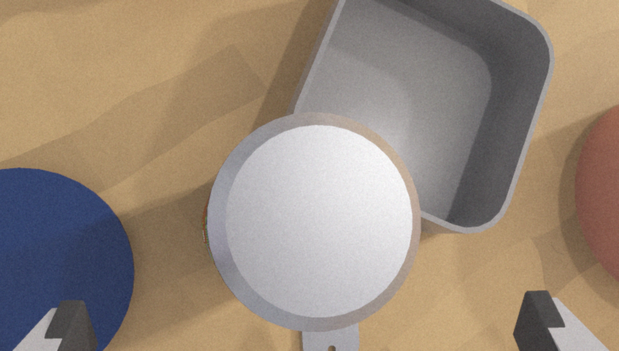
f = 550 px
Point [564, 245] sits deeper in the scene than the can @ [312, 221], by 16 cm.
The distance between the lens and point [134, 20] is 26 cm.
The camera is separated from the tray @ [437, 95] by 28 cm.
Measured point to point, point [340, 171] and point [134, 20] are 17 cm apart.
From the viewpoint of this photo, point [560, 193] is 29 cm away.
The camera is separated from the coaster @ [59, 254] by 24 cm.
The coaster @ [59, 254] lies at a distance from point [526, 103] of about 22 cm.
